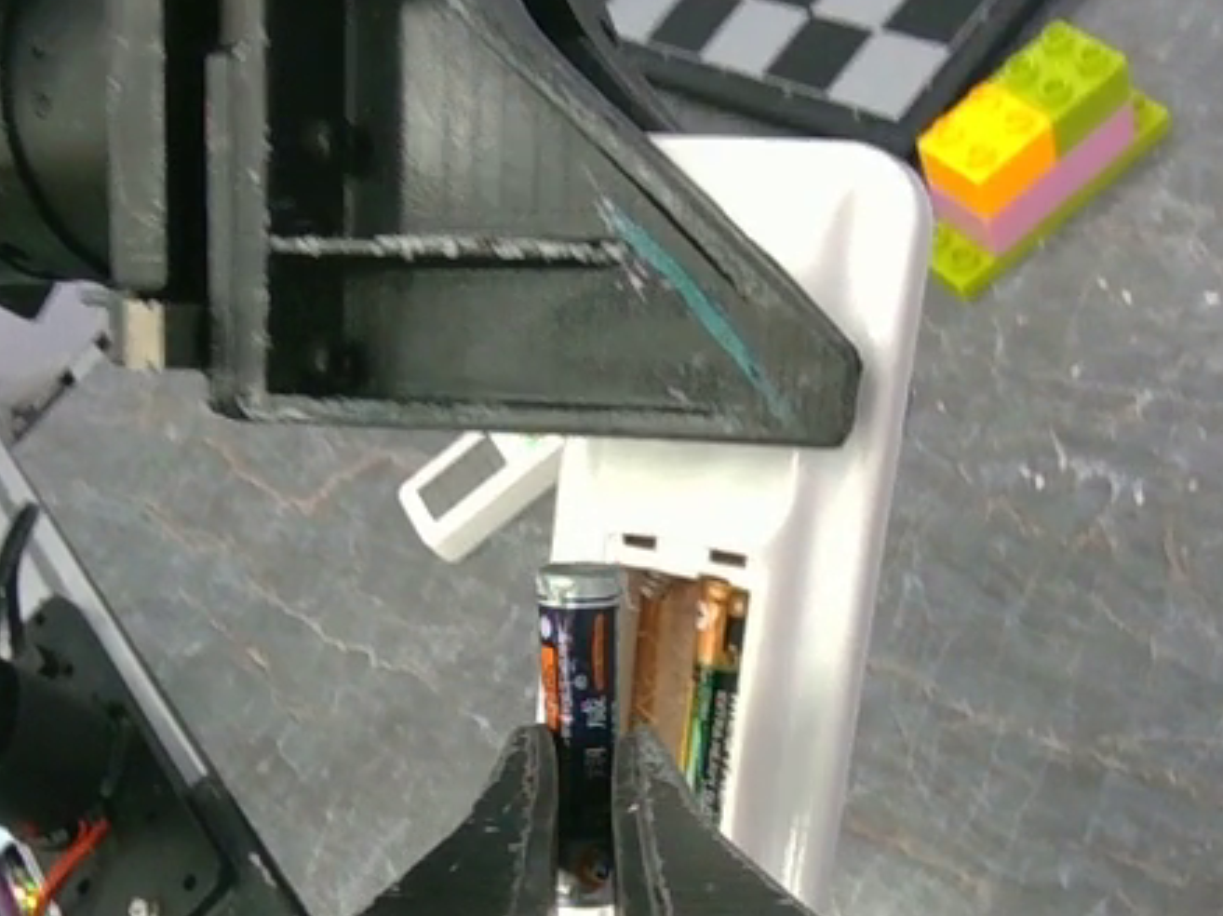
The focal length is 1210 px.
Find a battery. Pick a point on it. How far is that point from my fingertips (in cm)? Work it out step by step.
Where the fingertips would meet: pixel (589, 749), depth: about 15.0 cm
Battery: pixel (579, 587), depth: about 13.9 cm
Forward = object depth - fingertip depth = 13.9 - 15.0 = -1.1 cm
Right of the fingertips: about -0.1 cm
Down from the fingertips: about -2.0 cm
Distance = sqrt(forward^2 + right^2 + down^2) = sqrt((-1.1)^2 + (-0.1)^2 + (-2.0)^2) = 2.3 cm
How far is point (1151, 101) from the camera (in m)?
0.437
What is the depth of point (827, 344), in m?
0.148
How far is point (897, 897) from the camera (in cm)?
36.1
